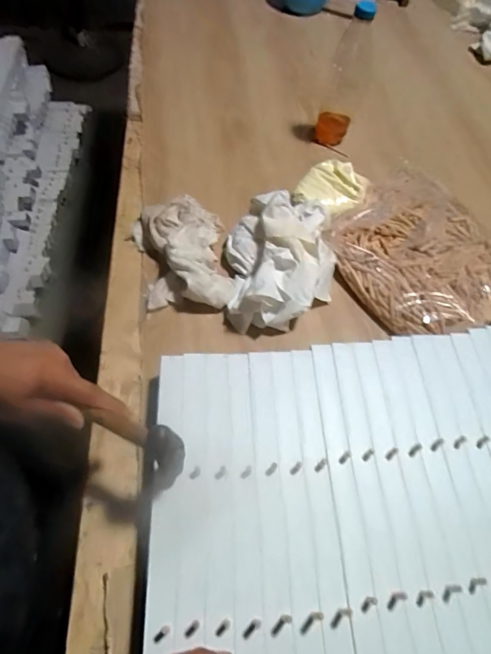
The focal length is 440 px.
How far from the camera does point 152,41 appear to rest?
1.021m

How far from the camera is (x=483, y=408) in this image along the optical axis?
1.623 feet

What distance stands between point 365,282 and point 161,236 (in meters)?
0.300

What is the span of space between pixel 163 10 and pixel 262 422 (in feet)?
3.513

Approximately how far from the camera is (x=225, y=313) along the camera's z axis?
23.58 inches

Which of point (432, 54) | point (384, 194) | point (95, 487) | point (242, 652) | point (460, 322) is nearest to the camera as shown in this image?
point (242, 652)

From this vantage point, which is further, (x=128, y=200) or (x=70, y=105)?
(x=70, y=105)

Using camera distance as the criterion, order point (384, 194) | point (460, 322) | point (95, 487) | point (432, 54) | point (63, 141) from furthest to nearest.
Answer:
point (63, 141)
point (432, 54)
point (384, 194)
point (460, 322)
point (95, 487)

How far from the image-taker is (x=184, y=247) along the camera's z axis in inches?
24.38

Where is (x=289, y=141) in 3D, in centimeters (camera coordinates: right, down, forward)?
(8.2, -34.4, 81.4)

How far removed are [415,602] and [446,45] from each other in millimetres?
1177

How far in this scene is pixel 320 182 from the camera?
2.340 ft

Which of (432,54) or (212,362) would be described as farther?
(432,54)

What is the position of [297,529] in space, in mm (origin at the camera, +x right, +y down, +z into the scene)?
(51, 197, 423)

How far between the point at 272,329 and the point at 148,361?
0.552 ft

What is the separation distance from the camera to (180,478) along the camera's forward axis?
1.439ft

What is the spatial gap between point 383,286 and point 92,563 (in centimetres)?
48.4

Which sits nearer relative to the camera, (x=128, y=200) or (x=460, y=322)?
(x=460, y=322)

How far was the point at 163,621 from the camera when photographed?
1.223 ft

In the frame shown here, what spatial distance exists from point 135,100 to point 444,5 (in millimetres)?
864

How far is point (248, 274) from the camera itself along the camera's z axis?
619mm

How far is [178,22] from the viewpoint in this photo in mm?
1053

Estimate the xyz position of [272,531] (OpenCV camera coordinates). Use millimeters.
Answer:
(26, 198, 421)
